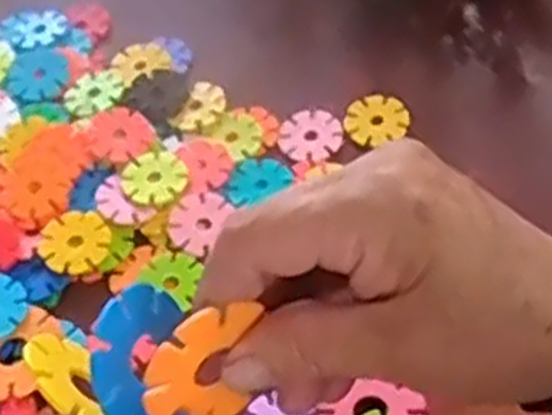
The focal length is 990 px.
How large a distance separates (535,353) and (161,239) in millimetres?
237

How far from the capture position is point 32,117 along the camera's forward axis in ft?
1.636

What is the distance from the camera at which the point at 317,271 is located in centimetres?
26.4

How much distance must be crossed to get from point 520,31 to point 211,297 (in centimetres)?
32.9

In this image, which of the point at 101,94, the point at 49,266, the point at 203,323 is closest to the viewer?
the point at 203,323

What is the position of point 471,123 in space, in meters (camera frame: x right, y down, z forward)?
(0.112, -0.048, 0.562)

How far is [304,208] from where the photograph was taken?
10.00 inches

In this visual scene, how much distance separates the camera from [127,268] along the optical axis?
0.456 m

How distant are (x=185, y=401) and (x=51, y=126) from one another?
0.818 ft

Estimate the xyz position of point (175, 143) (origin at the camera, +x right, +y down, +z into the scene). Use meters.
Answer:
(-0.049, -0.031, 0.491)

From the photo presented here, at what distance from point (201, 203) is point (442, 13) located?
180 millimetres

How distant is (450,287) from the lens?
25.1 cm

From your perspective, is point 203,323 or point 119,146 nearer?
point 203,323

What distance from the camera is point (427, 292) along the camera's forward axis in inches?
9.88

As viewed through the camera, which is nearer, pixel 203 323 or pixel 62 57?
pixel 203 323

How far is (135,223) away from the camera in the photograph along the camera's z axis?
46.1 centimetres

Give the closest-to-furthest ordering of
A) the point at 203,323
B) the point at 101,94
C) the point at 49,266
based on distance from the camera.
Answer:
the point at 203,323 < the point at 49,266 < the point at 101,94

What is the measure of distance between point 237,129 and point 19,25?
14.7cm

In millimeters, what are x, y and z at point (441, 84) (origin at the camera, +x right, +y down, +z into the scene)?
(95, -71, 567)

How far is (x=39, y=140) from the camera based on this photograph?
48.8 cm

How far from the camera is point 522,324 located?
255mm

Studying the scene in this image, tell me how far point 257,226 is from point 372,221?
0.100 feet
